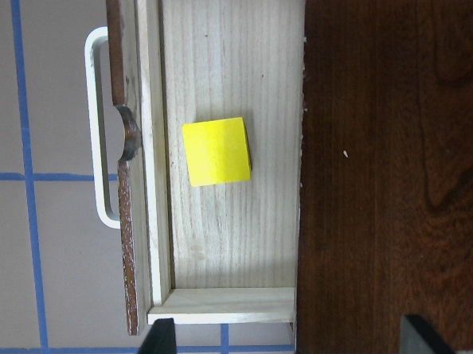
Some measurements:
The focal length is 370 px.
1. I'm teleoperating. How do I nudge the gripper in its own frame to get to the yellow block? (Unit: centimetres)
Left: 5 cm, up: 8 cm, forward: 14 cm
